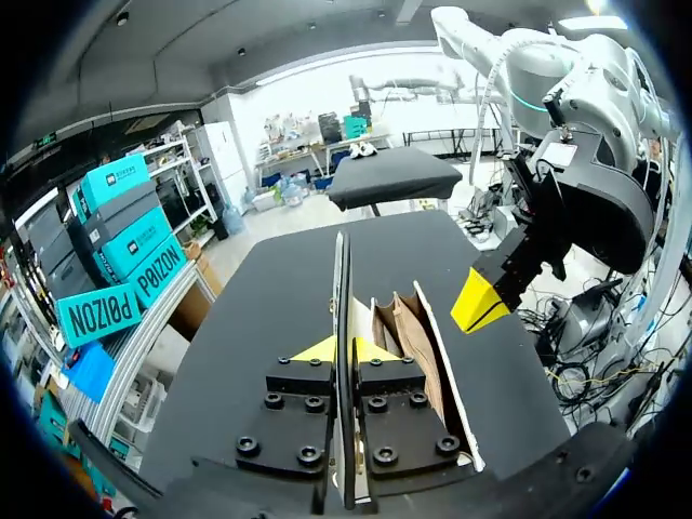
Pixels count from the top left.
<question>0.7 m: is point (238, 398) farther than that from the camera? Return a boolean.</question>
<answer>False</answer>
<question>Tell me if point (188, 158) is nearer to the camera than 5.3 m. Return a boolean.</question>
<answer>True</answer>
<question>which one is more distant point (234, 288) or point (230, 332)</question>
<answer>point (234, 288)</answer>
